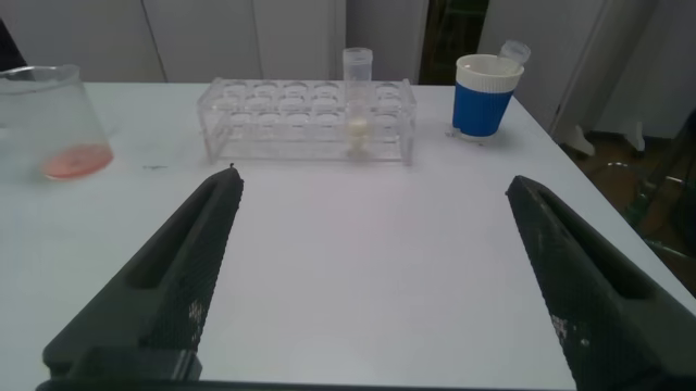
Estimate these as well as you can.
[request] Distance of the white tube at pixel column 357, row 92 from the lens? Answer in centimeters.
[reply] 38.1 centimeters or so.
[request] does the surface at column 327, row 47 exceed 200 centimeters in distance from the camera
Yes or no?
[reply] no
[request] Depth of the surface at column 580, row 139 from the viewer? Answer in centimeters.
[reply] I'd say 167.5 centimeters.
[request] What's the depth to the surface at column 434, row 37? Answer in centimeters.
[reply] Its depth is about 274.5 centimeters.
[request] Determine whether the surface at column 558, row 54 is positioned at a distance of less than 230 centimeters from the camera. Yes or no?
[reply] yes
